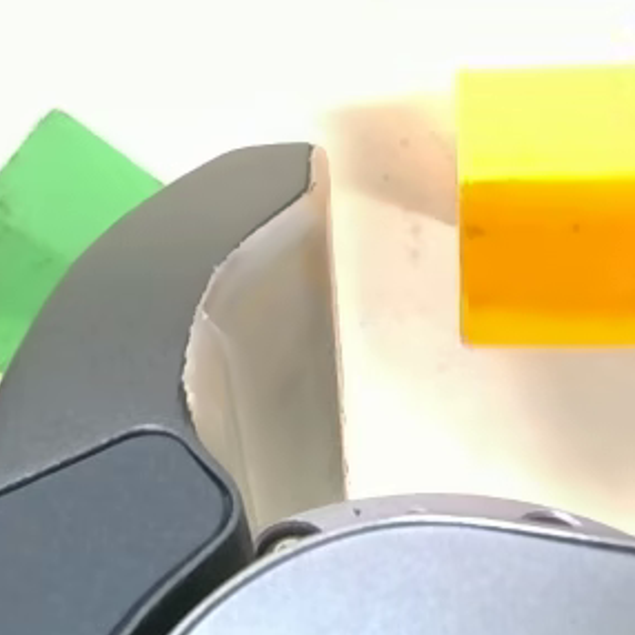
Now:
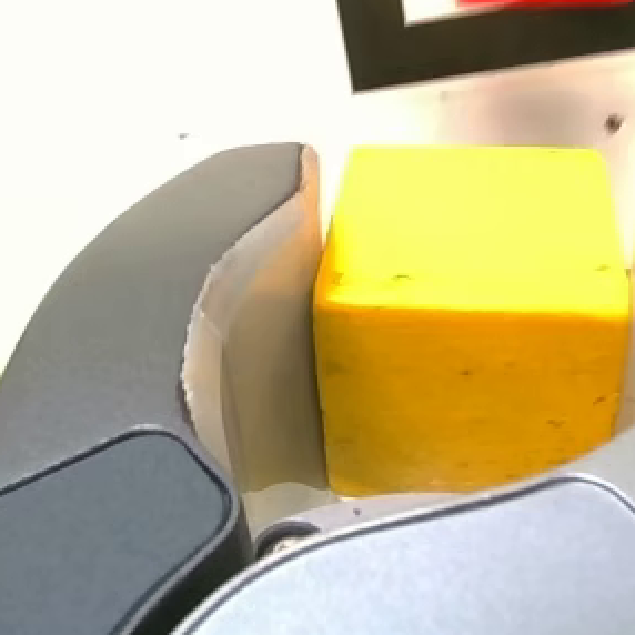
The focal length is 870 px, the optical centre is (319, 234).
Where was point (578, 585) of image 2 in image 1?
moved
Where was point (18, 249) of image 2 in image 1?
out of view
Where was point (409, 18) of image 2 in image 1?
out of view
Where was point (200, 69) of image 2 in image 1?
out of view
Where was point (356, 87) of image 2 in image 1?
out of view
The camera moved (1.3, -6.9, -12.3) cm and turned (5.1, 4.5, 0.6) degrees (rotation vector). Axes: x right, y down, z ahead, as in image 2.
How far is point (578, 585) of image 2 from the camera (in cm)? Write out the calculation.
Match in image 1: it moved, so can't triangulate
Estimated depth ≈ 5.5 cm
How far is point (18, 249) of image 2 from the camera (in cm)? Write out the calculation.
Match in image 1: out of view, so can't triangulate
Estimated depth ≈ 28.5 cm
